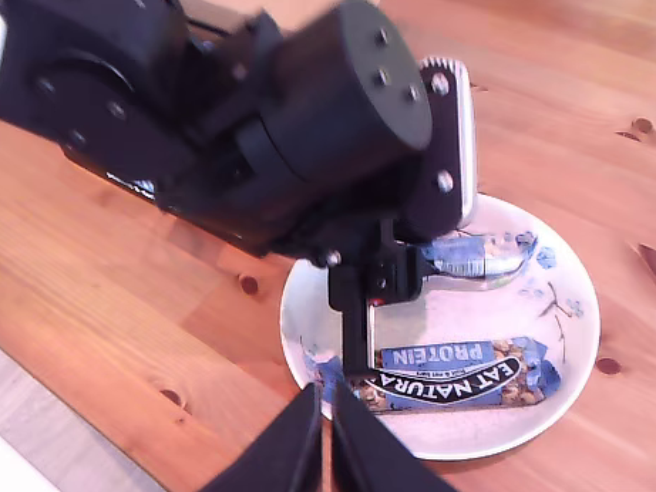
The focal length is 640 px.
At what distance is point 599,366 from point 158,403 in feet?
0.933

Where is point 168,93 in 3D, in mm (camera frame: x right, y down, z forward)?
(-56, -53, 227)

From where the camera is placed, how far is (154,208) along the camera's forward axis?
529 mm

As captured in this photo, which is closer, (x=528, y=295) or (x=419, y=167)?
(x=419, y=167)

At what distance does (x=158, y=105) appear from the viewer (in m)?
0.222

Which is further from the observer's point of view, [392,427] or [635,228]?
[635,228]

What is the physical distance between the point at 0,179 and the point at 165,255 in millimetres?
191

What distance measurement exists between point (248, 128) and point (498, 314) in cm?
25.1

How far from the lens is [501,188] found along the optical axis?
1.643ft

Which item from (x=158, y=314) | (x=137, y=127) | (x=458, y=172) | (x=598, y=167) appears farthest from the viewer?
(x=598, y=167)

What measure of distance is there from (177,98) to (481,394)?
24.4 cm

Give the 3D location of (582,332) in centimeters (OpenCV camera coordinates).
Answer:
(15.3, 5.2, 38.9)

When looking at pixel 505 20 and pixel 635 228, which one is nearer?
pixel 635 228

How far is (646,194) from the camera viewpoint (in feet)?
1.579

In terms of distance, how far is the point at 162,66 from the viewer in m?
0.224

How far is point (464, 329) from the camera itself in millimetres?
421

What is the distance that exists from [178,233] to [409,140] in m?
0.315

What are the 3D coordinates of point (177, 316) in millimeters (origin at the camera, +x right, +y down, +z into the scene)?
(-109, 51, 462)

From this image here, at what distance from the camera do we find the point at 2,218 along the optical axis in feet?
1.779

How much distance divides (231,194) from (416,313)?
21.4cm

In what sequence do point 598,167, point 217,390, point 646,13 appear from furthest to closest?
point 646,13 > point 598,167 > point 217,390

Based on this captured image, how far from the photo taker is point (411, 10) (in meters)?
0.649

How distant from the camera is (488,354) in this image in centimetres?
38.6
